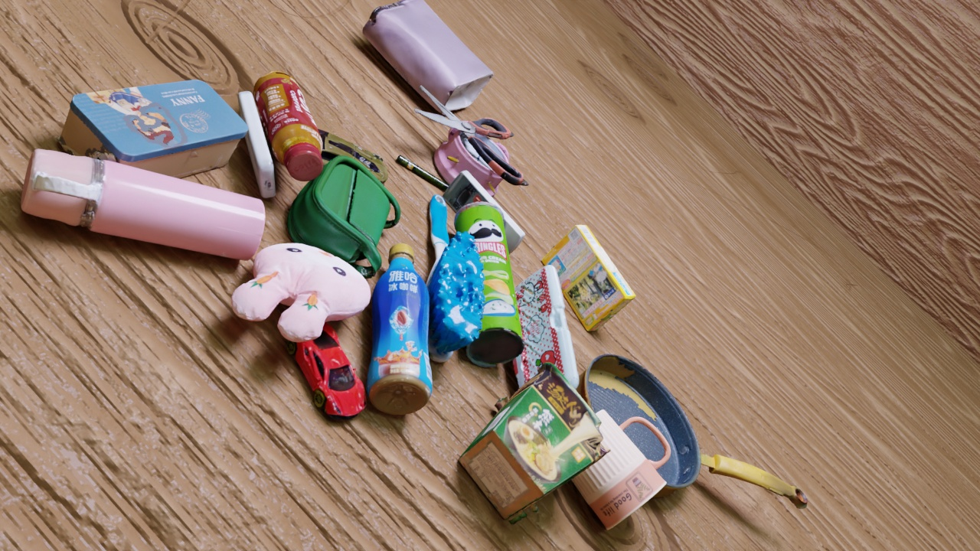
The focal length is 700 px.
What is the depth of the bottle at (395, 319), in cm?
76.3
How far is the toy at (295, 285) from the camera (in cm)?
69.6
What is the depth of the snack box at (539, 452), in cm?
72.4
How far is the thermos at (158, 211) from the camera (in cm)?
64.6
